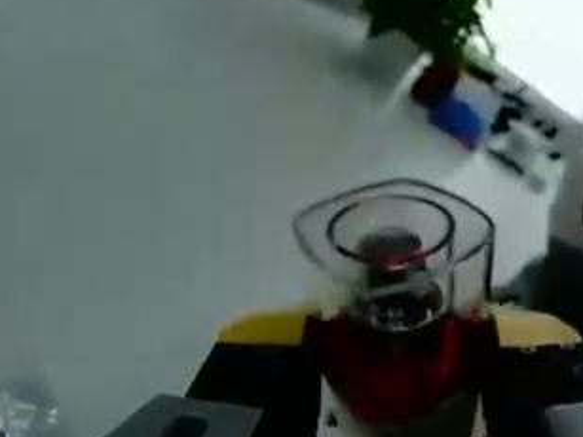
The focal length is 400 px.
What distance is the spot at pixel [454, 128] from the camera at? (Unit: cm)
Roughly 80.7 cm

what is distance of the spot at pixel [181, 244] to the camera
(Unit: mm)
Roughly 279 mm

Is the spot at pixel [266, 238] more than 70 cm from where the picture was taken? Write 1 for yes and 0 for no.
0

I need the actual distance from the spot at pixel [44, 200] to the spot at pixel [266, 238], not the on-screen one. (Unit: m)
Roughly 0.175 m

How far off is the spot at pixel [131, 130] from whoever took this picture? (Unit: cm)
Roughly 33.8 cm

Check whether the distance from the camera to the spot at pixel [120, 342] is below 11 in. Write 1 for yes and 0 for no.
1

